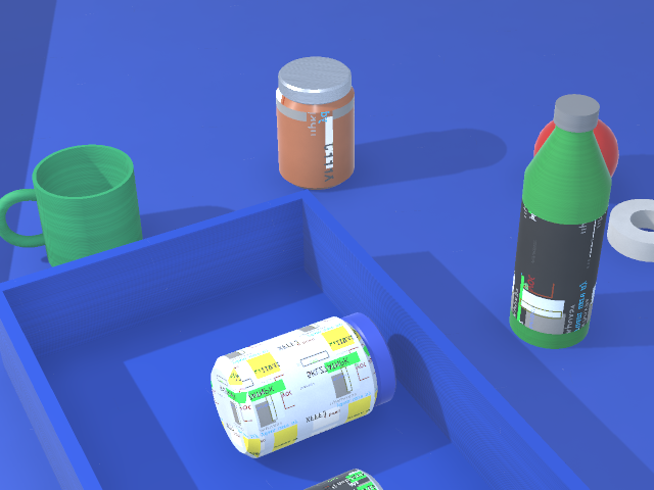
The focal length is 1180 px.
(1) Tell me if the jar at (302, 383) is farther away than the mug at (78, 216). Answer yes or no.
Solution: no
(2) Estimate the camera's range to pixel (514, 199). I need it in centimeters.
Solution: 106.3 centimetres.
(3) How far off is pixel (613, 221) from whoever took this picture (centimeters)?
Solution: 100.2 centimetres or so.
